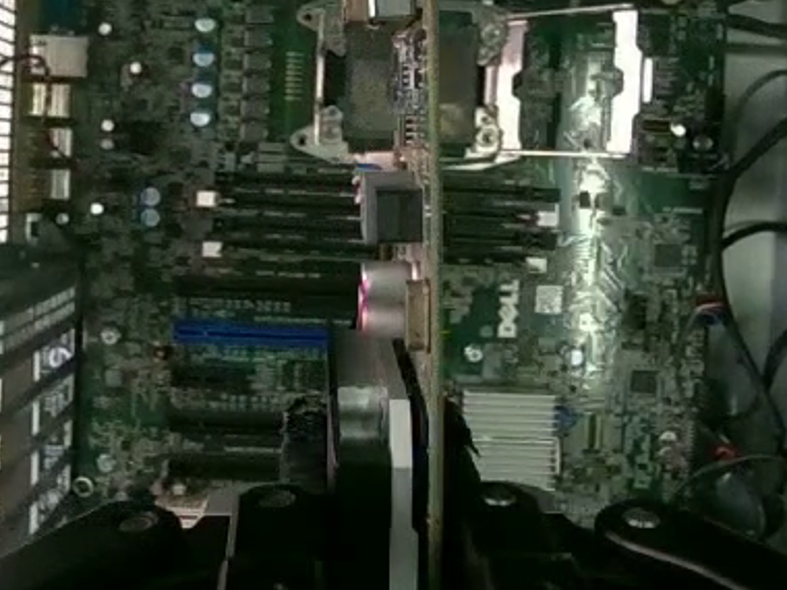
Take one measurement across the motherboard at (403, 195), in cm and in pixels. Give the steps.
Real size ≈ 29.3 cm
Opposite edges: (44, 188), (704, 202)
Size in pixels = √((704 - 44)² + (202 - 188)²) = 660 px
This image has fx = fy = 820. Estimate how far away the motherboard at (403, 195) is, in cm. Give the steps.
Depth = focal length × real size / size in pixels = 820 × 29.3 / 660 = 36.4 cm
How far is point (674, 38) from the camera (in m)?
0.365
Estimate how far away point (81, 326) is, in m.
0.370
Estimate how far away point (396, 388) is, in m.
0.123
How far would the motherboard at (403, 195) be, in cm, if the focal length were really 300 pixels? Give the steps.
Depth = focal length × real size / size in pixels = 300 × 29.3 / 660 = 13.3 cm
